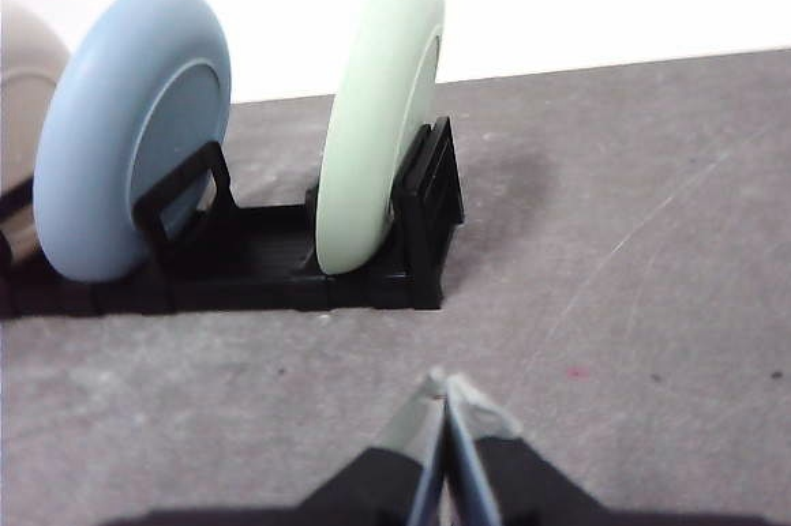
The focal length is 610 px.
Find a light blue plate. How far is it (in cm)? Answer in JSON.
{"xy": [130, 123], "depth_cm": 33.2}
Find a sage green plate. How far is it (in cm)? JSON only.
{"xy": [383, 112], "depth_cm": 29.0}
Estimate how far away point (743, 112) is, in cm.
54.3
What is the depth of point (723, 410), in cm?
27.3
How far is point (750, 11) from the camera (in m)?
0.667
